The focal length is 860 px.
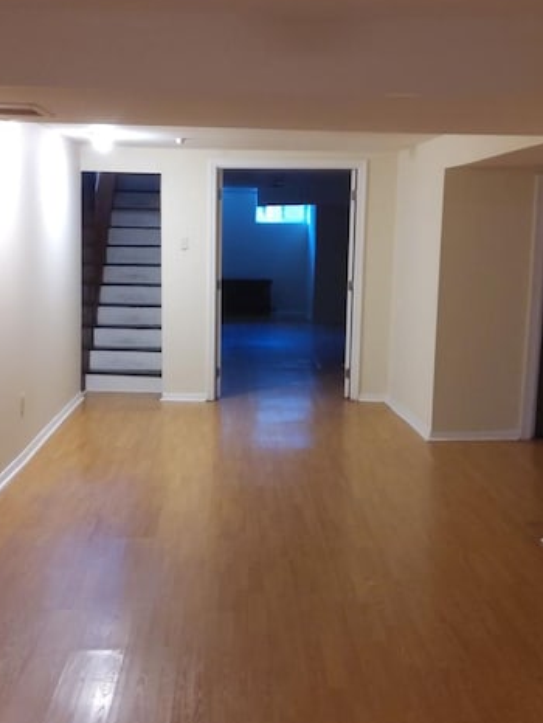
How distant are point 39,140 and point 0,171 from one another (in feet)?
3.33

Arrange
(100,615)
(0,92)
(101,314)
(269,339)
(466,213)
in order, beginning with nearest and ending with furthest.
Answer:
1. (0,92)
2. (100,615)
3. (466,213)
4. (101,314)
5. (269,339)

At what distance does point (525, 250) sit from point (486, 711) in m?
3.99

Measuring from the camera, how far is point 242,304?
1445 centimetres

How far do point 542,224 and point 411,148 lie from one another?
128 cm

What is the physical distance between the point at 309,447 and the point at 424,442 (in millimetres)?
853

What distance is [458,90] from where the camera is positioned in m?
2.69

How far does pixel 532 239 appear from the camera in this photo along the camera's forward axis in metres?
6.07

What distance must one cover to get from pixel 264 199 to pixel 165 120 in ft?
32.2

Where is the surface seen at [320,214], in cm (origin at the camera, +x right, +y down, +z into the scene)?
(73, -223, 1308)

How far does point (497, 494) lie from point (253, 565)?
184 cm

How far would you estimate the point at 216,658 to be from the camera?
2997mm

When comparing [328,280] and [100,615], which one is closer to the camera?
[100,615]

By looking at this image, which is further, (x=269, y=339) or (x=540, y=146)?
(x=269, y=339)

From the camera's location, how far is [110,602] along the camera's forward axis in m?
3.42

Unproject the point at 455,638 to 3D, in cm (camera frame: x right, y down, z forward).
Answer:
(68, 103, 323)

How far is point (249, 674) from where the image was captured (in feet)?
9.52

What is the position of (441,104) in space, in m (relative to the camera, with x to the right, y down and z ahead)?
(0.57, -0.87, 2.93)

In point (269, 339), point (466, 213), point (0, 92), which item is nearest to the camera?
point (0, 92)

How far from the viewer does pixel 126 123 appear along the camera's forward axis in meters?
3.86

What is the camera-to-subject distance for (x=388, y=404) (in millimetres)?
7399

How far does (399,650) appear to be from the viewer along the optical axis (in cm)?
312

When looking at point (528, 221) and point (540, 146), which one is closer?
point (540, 146)
